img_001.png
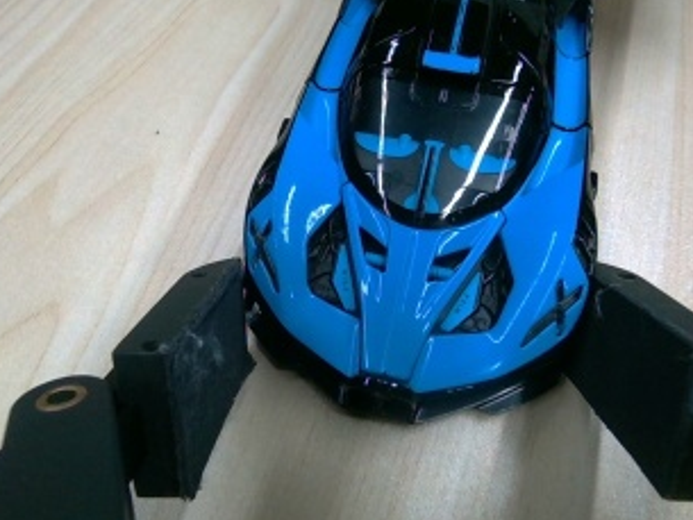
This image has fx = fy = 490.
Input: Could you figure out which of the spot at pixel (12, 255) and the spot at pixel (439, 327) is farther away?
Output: spot at pixel (12, 255)
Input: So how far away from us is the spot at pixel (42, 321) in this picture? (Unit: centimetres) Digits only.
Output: 11.3
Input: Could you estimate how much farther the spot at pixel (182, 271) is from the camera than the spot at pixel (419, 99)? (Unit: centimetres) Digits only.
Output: 2.7
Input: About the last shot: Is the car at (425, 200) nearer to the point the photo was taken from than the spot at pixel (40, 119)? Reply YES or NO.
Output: YES
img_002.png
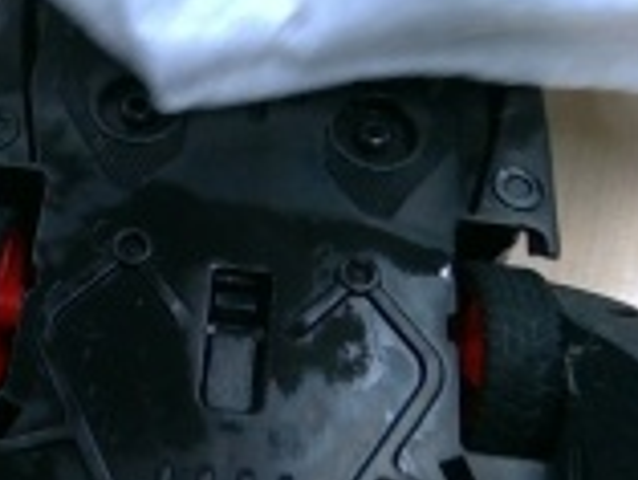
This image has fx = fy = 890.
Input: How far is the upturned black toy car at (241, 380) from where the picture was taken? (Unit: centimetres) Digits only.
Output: 7.9
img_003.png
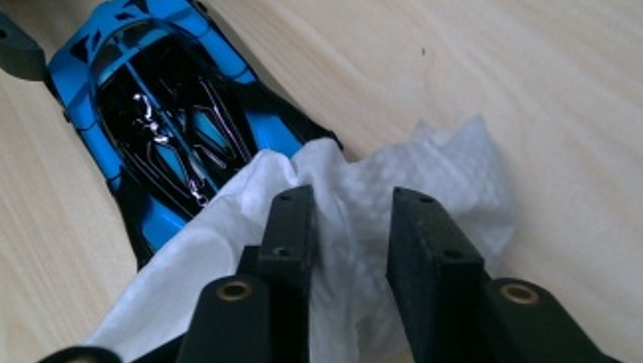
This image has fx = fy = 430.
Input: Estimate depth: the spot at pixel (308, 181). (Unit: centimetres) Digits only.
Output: 9.9
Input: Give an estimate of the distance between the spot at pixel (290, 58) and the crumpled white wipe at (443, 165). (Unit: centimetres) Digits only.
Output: 8.8
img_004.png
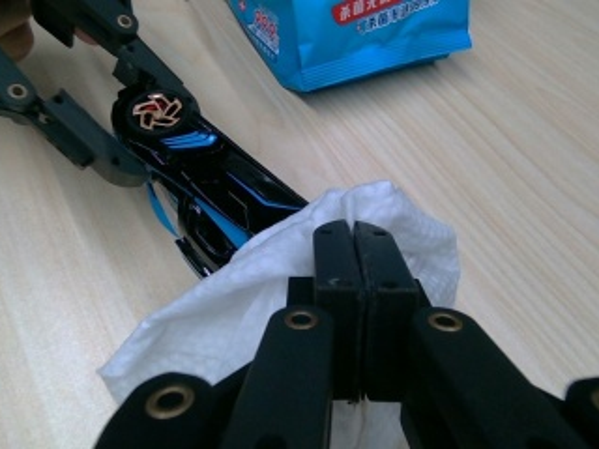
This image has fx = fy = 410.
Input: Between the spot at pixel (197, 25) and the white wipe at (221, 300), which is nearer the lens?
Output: white wipe at (221, 300)
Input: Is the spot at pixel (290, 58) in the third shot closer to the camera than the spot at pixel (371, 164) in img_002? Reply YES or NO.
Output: NO
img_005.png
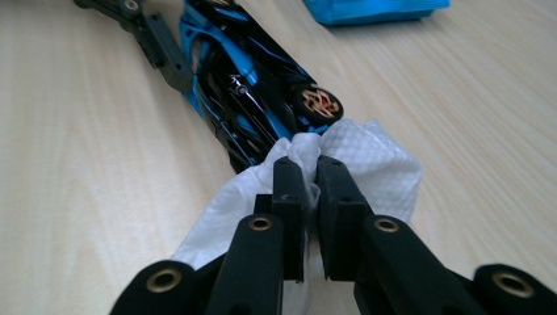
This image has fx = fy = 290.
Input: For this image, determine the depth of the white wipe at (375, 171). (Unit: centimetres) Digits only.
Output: 10.7
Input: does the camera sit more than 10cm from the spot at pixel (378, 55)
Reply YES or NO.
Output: YES
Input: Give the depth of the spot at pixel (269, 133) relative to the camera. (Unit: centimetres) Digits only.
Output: 13.0
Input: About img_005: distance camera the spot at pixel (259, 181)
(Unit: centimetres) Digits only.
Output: 9.9
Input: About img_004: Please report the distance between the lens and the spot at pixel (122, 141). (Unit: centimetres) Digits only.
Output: 15.4
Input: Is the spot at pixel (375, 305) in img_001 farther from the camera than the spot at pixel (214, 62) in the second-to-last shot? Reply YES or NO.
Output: NO
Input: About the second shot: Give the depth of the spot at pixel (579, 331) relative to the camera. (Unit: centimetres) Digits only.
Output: 8.5
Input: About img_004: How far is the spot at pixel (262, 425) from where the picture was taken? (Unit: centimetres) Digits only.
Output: 4.8
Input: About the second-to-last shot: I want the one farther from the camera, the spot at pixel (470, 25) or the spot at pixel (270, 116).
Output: spot at pixel (470, 25)
